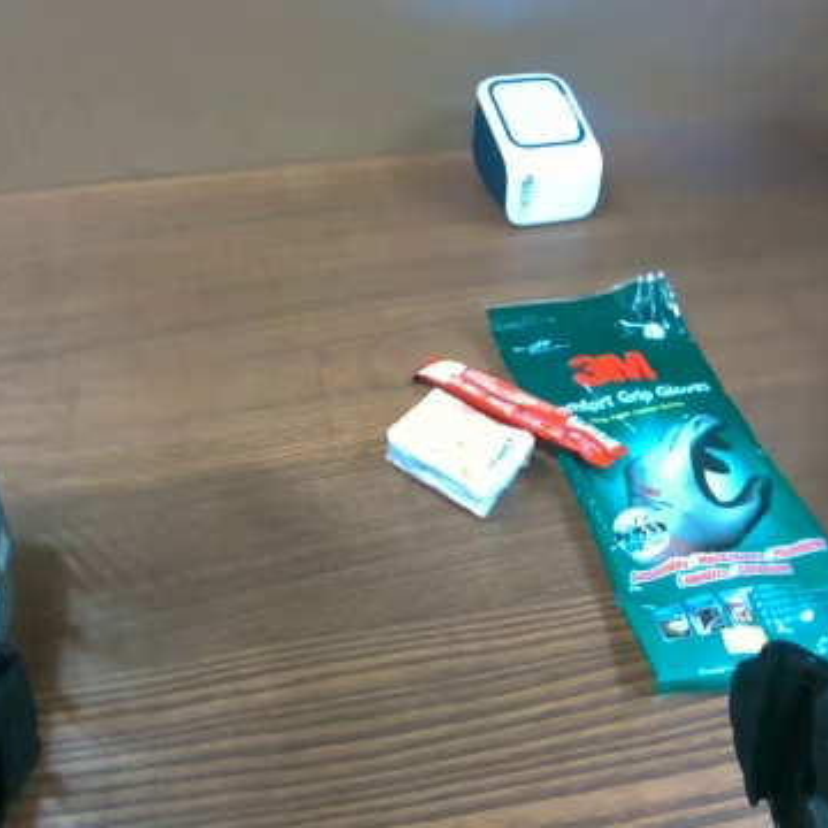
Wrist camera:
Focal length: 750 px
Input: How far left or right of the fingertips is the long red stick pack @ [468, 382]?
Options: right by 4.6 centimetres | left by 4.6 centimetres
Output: right by 4.6 centimetres
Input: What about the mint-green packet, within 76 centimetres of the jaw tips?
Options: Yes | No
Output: Yes
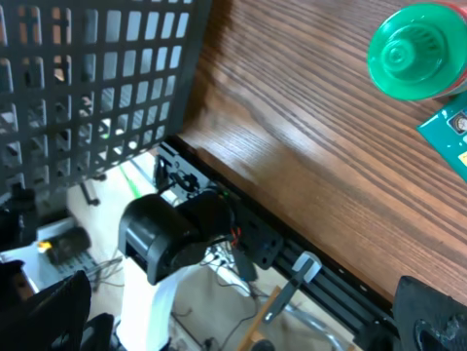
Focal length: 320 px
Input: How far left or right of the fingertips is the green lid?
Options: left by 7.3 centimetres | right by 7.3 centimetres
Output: right by 7.3 centimetres
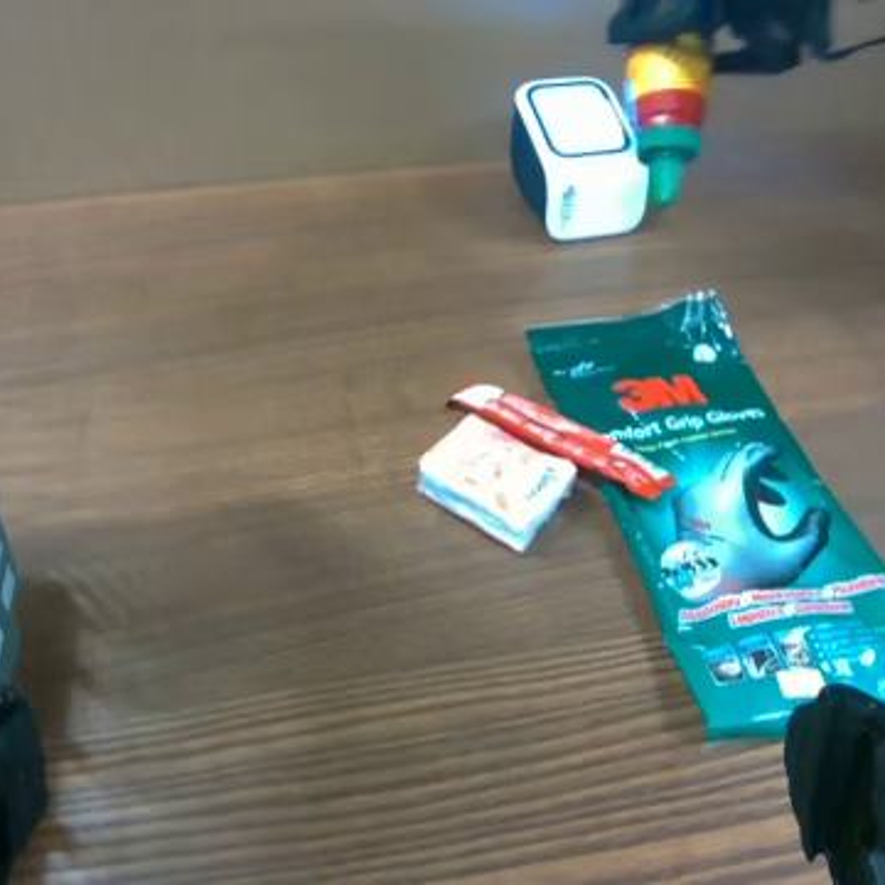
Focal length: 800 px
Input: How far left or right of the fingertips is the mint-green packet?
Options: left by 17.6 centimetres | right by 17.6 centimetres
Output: right by 17.6 centimetres
